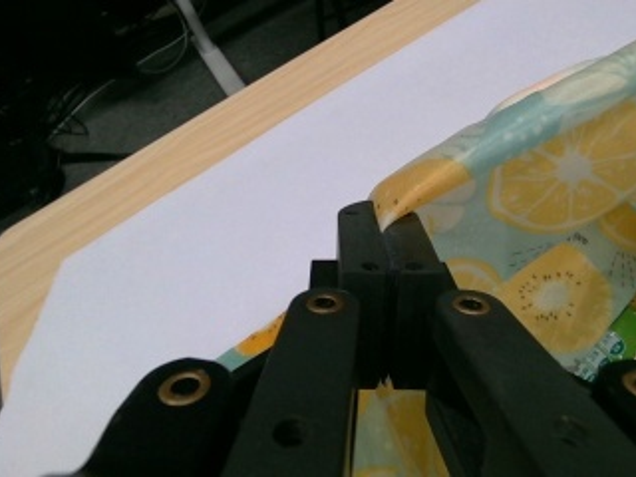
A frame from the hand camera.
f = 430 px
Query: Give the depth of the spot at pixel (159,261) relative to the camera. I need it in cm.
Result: 30.8
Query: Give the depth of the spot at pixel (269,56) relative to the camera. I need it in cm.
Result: 152.8
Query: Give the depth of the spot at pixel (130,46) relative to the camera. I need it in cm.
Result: 174.5
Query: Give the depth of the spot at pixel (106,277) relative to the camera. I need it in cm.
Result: 31.4
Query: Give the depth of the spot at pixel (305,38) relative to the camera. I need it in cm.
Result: 153.2
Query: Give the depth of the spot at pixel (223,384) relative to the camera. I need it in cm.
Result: 6.2
